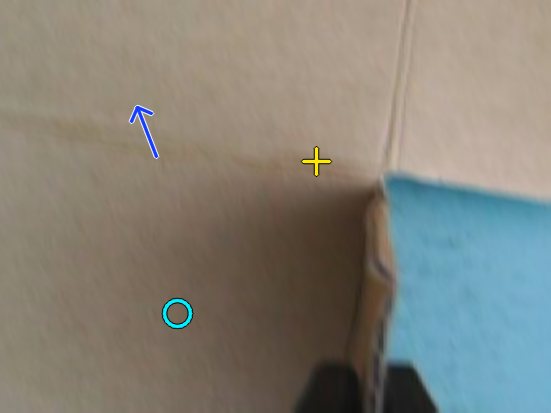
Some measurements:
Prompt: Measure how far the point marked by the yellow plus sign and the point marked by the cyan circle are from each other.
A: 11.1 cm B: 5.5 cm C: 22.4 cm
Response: B

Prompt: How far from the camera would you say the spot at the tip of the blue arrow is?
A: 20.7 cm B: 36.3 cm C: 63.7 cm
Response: A

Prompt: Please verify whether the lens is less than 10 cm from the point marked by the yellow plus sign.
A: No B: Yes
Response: A

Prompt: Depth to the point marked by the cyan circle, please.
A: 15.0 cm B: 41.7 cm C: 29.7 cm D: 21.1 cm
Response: D

